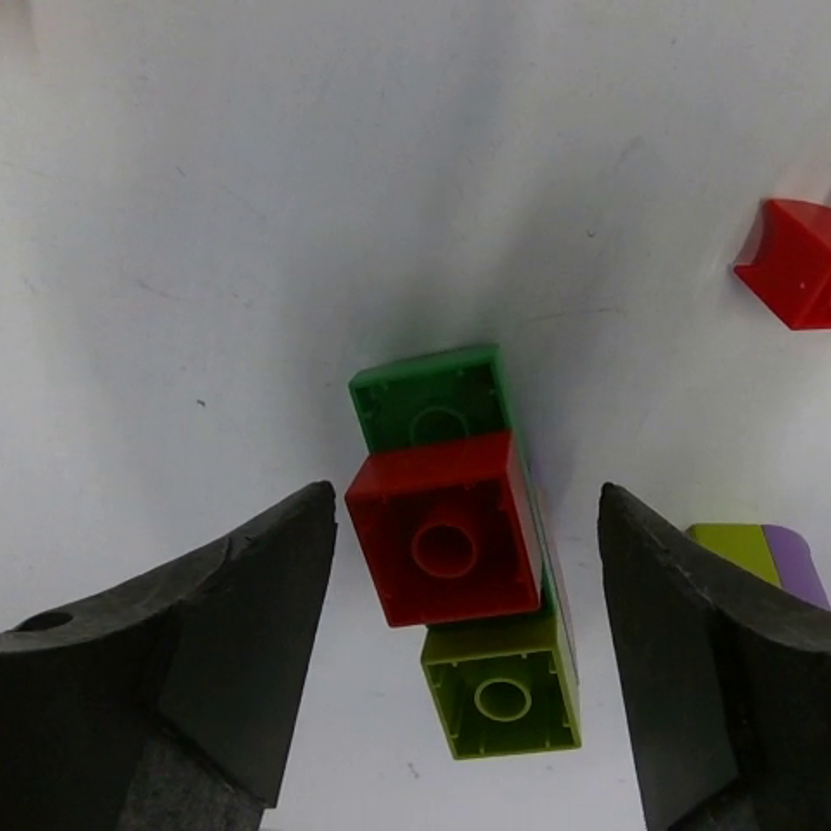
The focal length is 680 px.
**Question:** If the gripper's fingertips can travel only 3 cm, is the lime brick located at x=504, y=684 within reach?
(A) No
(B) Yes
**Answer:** (A) No

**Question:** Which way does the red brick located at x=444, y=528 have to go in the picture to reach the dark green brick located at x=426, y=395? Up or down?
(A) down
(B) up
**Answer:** (B) up

